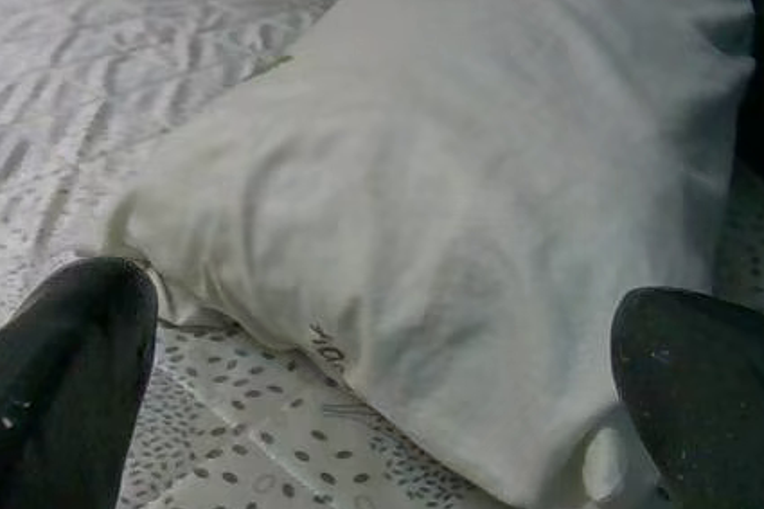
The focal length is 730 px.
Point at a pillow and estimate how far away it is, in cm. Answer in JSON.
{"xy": [482, 204], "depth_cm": 31.9}
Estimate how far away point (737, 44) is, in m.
0.569
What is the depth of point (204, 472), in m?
0.365
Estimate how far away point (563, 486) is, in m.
0.277
